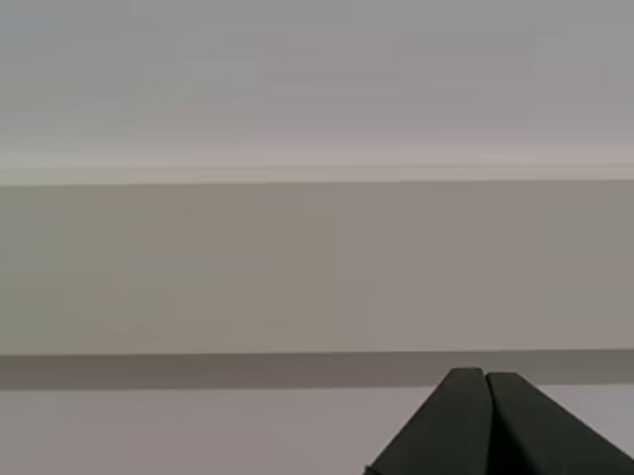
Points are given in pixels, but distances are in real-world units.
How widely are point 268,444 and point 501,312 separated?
146 mm

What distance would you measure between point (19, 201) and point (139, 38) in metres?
0.097

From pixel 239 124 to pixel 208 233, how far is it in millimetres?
54

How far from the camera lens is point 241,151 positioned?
39.0 cm

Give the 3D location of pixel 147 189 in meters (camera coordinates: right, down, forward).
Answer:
(-0.077, -0.022, 0.388)

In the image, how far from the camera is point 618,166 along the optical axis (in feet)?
1.176

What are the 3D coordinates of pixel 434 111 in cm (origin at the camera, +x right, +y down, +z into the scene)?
(5.4, -5.8, 37.2)

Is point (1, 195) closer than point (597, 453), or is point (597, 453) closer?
point (597, 453)

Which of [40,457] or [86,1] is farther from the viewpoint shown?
[40,457]

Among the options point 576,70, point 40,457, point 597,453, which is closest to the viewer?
point 597,453

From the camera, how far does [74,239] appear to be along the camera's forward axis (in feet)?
1.331

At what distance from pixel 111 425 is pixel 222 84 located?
23.2 centimetres

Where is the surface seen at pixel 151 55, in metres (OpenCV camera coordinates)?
(-0.074, -0.083, 0.381)

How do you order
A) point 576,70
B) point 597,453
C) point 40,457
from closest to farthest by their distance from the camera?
point 597,453
point 576,70
point 40,457

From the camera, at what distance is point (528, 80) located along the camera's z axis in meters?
0.363

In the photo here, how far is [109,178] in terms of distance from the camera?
39.1 cm

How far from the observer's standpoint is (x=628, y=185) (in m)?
0.357

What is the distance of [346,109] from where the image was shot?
0.378 meters

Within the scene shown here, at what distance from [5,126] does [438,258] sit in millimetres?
213

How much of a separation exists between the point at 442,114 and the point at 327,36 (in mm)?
63

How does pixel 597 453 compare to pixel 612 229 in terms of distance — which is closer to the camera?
pixel 597 453

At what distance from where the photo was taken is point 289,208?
38.4 cm

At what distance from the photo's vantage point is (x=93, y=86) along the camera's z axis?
0.389 meters
